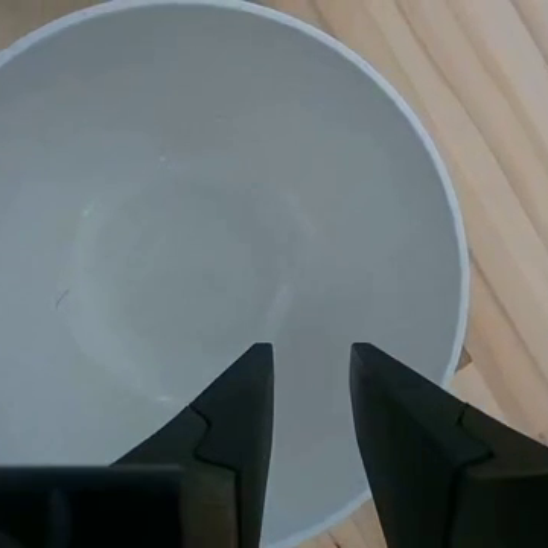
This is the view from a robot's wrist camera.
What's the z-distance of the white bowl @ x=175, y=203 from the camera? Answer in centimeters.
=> The depth of the white bowl is 22.2 centimetres.
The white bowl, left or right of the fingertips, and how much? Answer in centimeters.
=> The side-to-side move that centers the gripper on the white bowl is 5.4 centimetres to the left.
